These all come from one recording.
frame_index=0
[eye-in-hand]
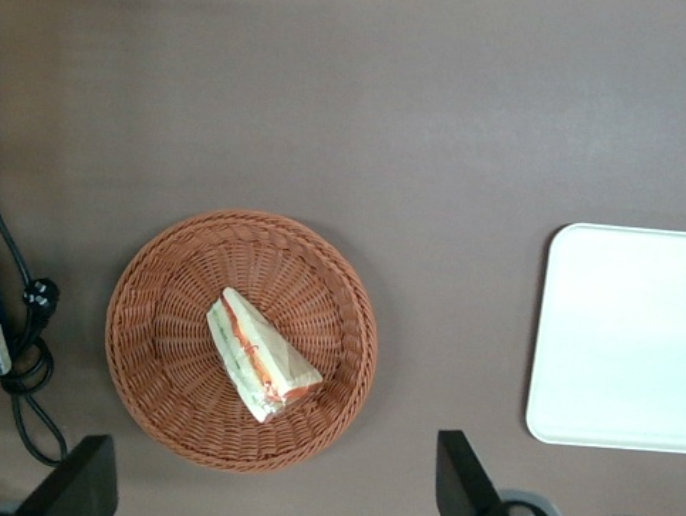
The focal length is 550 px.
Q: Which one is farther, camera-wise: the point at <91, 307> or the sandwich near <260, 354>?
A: the point at <91, 307>
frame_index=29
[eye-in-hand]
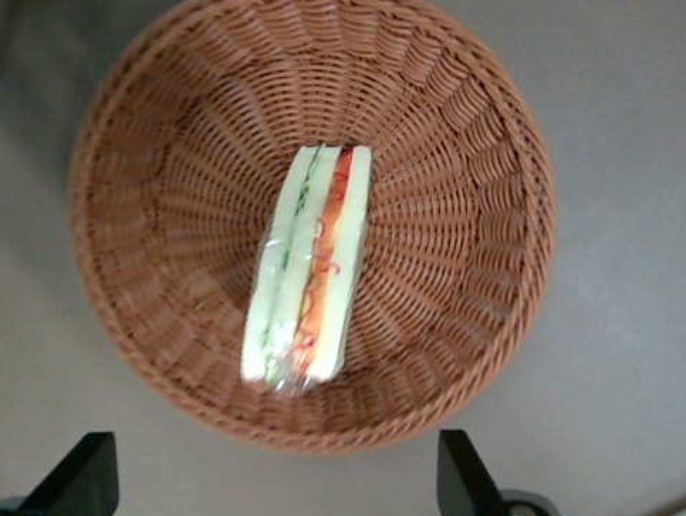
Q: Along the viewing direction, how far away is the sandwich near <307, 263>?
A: 29 centimetres
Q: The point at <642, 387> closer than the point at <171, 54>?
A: no
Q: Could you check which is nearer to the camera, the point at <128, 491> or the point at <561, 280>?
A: the point at <561, 280>
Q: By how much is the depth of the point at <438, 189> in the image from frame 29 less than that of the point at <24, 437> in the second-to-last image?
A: 31 centimetres
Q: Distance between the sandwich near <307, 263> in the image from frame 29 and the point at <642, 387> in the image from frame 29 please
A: 27 centimetres
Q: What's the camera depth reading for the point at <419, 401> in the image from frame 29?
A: 35 centimetres
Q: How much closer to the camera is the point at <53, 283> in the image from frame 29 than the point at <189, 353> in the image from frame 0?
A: 23 centimetres
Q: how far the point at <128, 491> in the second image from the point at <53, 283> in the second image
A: 18 centimetres
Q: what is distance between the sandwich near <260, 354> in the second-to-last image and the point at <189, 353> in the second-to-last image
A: 13 centimetres
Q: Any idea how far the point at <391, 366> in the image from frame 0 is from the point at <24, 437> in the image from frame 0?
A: 45 centimetres
